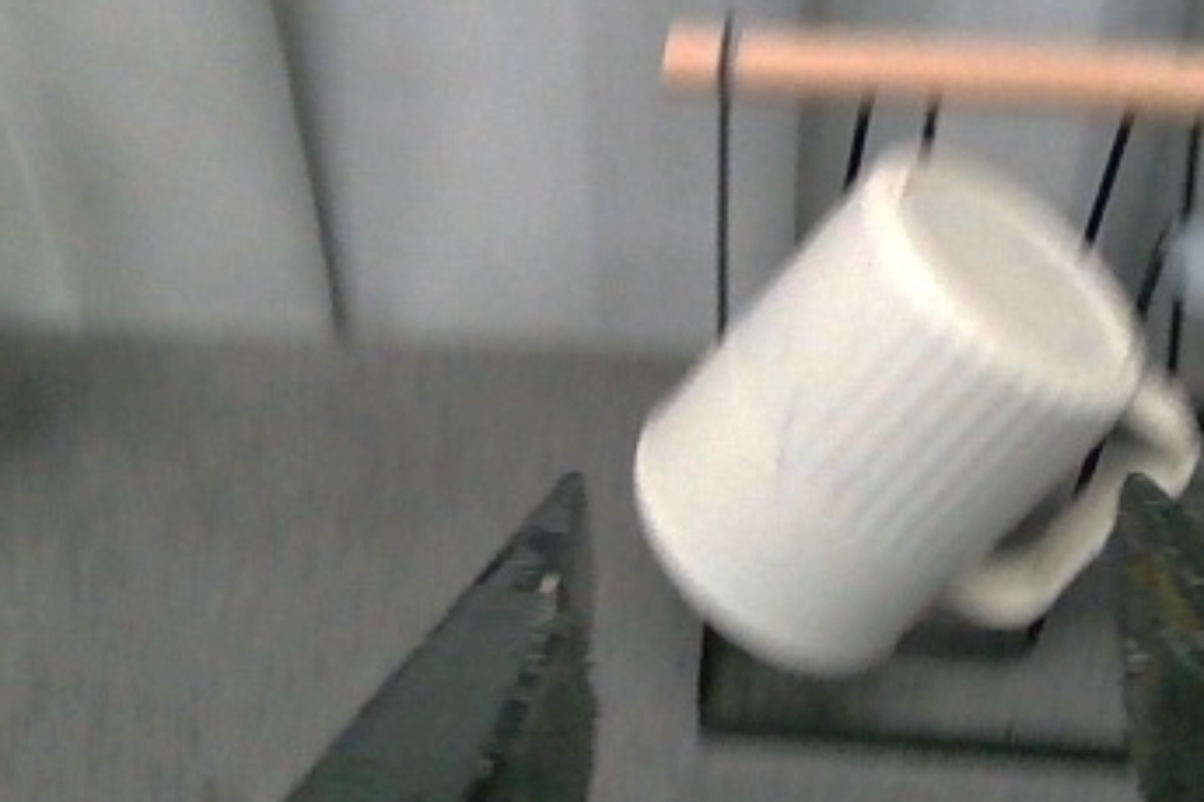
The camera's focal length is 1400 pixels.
<question>Let me know whether the cup at (x=939, y=355) exceeds 20 cm in width.
A. No B. Yes</question>
<answer>A</answer>
<question>Please report the distance between the lens and the cup at (x=939, y=355).
A. 13.7 cm B. 55.6 cm C. 6.8 cm D. 27.6 cm</question>
<answer>D</answer>
